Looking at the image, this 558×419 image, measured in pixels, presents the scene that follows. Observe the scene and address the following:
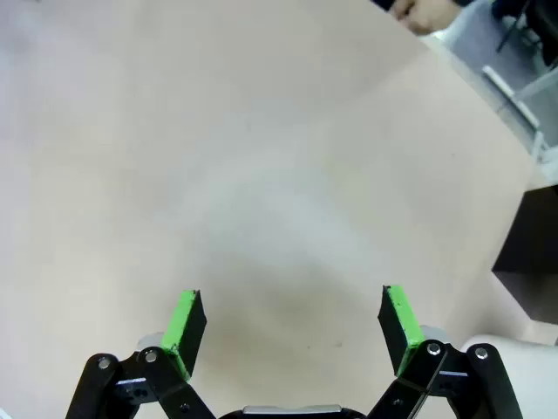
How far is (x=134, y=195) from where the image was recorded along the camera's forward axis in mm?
239

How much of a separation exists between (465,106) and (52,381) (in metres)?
0.501

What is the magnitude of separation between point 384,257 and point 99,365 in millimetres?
234

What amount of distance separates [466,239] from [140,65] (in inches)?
13.89

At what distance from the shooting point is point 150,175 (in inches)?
9.52

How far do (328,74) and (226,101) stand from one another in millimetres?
97

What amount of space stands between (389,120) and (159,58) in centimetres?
22.0

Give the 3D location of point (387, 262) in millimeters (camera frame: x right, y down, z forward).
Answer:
(94, 39, 263)

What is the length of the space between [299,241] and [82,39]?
0.294 meters

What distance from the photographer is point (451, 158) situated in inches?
11.08

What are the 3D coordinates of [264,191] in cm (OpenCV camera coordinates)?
(-1.1, -2.0, 25.3)

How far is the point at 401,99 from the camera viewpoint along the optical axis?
279 millimetres

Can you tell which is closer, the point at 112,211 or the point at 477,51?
the point at 112,211

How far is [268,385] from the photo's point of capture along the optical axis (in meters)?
0.240

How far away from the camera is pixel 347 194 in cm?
26.3

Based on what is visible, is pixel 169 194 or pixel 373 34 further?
pixel 373 34

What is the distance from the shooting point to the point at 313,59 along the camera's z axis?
27.0 cm

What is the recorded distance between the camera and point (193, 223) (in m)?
0.244

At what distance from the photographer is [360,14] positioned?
283mm

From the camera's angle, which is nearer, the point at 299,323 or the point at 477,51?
the point at 299,323

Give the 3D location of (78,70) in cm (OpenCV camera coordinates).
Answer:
(-19.3, -14.1, 23.9)
